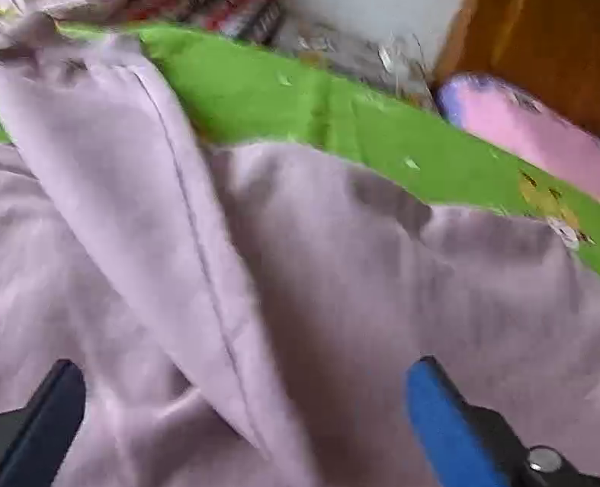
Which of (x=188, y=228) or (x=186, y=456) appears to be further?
(x=188, y=228)

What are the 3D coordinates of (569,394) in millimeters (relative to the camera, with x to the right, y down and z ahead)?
(172, 93, 251)

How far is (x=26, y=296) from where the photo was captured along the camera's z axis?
0.172m

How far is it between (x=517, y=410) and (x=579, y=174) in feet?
3.139

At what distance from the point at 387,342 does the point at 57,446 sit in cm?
17.0

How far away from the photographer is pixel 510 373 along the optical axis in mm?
246

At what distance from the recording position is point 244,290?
0.624 feet

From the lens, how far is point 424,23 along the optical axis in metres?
1.462

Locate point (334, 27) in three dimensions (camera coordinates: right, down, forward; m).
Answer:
(0.131, -0.734, 1.492)

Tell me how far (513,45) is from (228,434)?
154.2 centimetres

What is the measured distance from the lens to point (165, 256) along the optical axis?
197 millimetres

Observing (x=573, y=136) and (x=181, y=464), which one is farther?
(x=573, y=136)

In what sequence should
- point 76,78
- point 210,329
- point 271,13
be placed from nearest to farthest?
point 210,329, point 76,78, point 271,13

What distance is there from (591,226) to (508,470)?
52.6cm

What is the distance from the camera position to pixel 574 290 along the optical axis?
1.111 feet

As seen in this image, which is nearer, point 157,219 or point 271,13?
point 157,219

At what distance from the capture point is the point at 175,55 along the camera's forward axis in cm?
41.3

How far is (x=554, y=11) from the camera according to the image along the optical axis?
1.253 metres

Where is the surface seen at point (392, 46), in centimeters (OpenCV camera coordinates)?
(29.1, -59.1, 133.0)

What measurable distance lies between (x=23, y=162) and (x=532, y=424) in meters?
0.315

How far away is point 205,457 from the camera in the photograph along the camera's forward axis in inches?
6.09

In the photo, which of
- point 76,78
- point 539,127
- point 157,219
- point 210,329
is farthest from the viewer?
point 539,127

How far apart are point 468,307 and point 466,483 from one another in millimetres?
208
